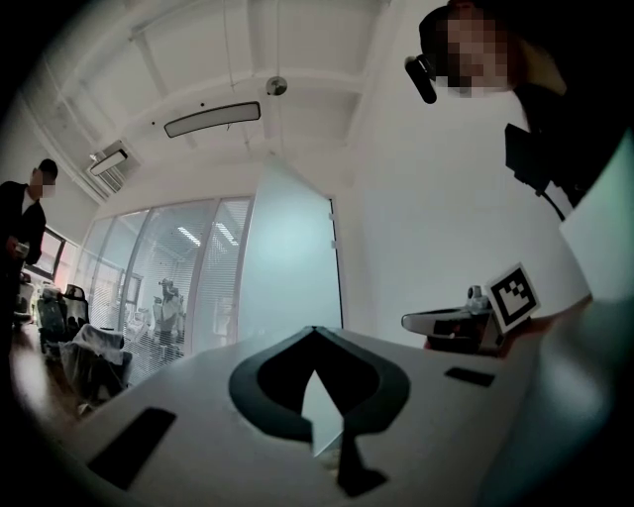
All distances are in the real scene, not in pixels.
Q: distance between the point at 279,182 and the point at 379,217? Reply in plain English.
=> ~33.4 inches
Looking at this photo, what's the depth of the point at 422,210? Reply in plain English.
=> I'd estimate 28.4 inches.
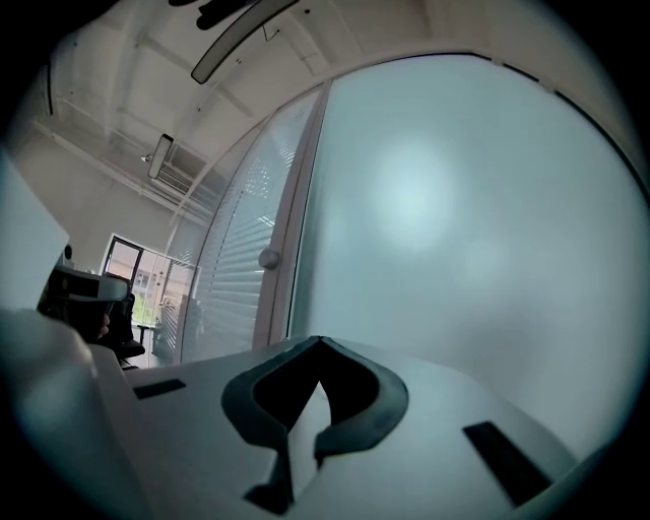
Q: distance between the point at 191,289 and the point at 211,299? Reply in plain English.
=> ~7.6 inches
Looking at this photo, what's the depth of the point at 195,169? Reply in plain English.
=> I'd estimate 101.3 inches.
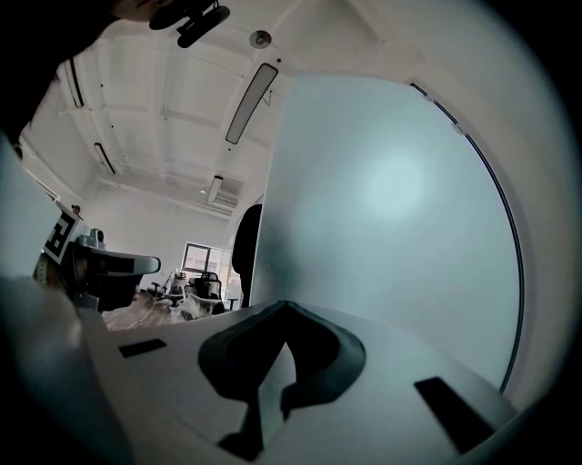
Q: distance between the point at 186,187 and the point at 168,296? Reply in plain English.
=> ~130.2 inches
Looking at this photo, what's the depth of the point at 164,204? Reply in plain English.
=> I'd estimate 137.2 inches.
